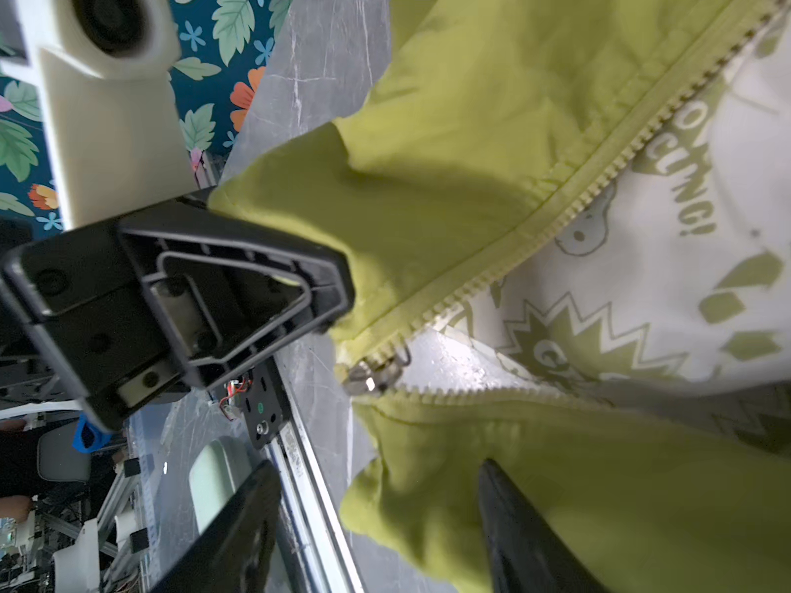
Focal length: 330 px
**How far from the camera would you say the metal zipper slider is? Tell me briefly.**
Estimated at 97 millimetres.

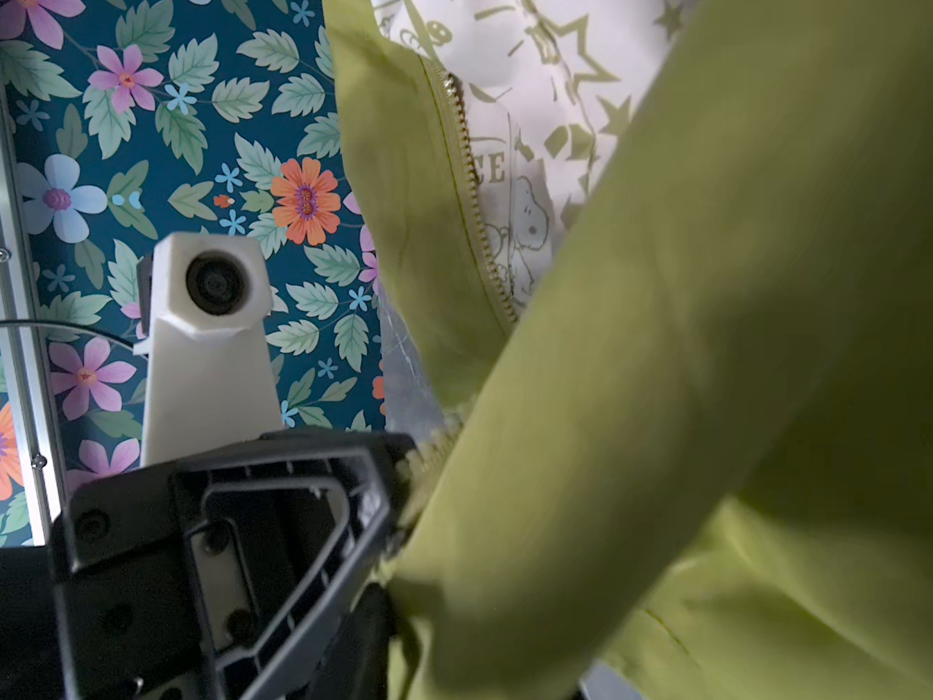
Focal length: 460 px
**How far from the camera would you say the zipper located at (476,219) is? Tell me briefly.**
Estimated at 204 millimetres.

